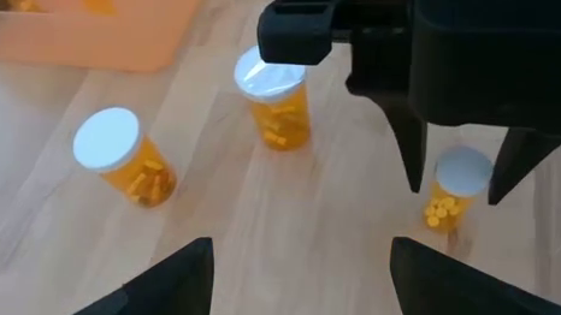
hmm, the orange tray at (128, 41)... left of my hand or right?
left

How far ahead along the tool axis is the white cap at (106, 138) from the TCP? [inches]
5.4 inches

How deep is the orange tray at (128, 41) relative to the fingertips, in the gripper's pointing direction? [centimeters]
24.6 centimeters

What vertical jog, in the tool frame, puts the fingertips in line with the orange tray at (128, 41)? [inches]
2.4 inches up

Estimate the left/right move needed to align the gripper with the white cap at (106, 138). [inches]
4.4 inches to the left

